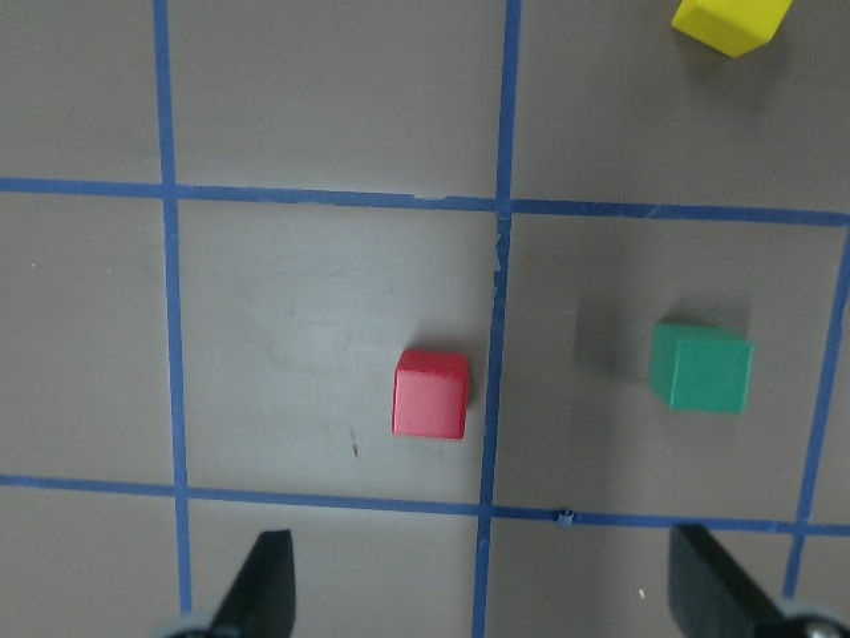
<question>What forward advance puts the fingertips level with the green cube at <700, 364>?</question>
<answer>240 millimetres or so.</answer>
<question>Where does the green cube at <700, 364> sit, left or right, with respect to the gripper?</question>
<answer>The green cube at <700, 364>? right.</answer>
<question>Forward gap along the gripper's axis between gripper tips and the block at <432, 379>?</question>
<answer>About 249 millimetres, forward only.</answer>
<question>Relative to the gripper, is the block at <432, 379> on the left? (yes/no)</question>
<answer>Yes</answer>
